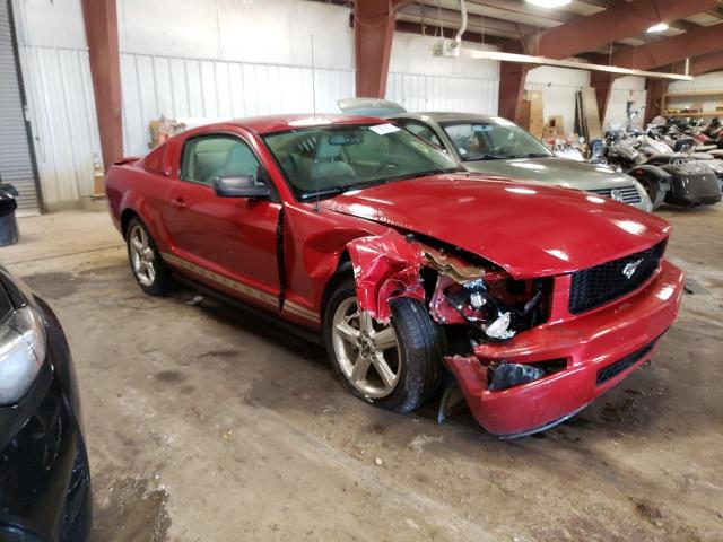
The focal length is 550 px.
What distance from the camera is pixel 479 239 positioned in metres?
2.04

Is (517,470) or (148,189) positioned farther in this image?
(148,189)

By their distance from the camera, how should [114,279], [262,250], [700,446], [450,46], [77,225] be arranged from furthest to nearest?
[450,46] > [77,225] > [114,279] > [262,250] > [700,446]

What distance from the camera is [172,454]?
7.20 feet

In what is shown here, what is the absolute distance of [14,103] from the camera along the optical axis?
7.50 metres

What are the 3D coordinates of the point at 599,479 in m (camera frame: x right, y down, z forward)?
(0.86, 0.76, 1.98)

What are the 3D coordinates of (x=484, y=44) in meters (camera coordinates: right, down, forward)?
(3.22, -5.95, 14.31)

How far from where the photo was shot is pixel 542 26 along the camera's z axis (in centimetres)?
1372

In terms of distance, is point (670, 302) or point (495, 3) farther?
point (495, 3)

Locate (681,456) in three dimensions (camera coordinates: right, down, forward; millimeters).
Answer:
(1232, 715, 2098)

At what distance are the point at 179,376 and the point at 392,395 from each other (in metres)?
1.22

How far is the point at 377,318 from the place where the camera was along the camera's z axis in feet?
6.98

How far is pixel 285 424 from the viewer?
2.39 meters

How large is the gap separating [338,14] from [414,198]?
9292 millimetres

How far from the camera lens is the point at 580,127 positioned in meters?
17.9

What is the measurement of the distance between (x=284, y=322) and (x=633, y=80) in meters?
21.3

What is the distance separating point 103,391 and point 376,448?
4.79ft

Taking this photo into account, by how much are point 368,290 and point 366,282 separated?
0.03 metres

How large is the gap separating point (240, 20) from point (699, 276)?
8113 mm

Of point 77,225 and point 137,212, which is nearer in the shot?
point 137,212

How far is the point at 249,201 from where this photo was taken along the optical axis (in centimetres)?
284

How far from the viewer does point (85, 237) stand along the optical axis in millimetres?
6383

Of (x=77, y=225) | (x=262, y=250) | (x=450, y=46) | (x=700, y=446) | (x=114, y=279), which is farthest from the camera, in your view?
(x=450, y=46)
